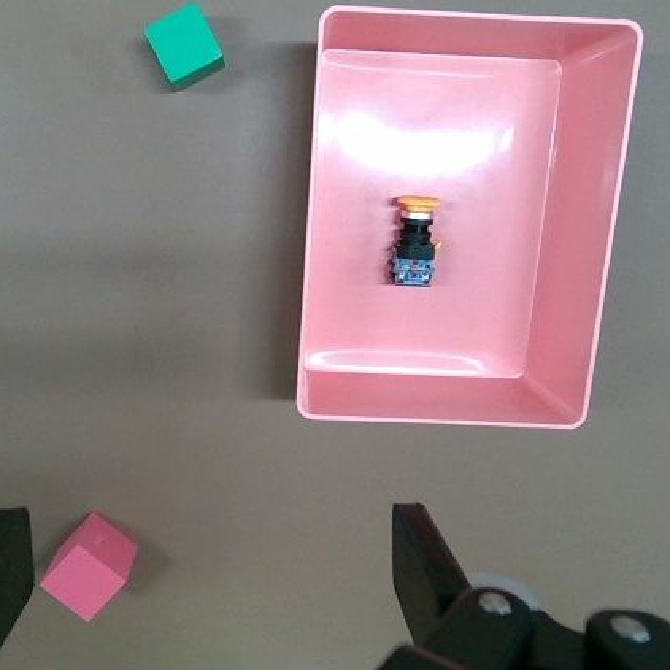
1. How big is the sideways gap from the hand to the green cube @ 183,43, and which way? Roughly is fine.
It's 4 cm left.
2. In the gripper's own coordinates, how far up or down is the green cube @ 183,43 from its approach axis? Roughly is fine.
Target offset 22 cm up.
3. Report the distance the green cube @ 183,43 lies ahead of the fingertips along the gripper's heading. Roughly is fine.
Something like 37 cm.
